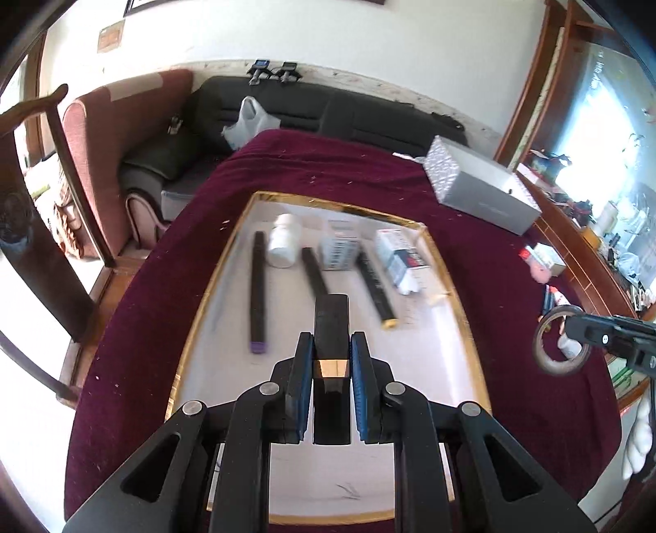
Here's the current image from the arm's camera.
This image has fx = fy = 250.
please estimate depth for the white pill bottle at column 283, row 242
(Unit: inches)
9.5
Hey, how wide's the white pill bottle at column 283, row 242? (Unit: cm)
3.3
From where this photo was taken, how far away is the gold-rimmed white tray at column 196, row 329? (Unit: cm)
14.9
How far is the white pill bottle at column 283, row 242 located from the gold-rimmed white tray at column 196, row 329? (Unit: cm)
12.4
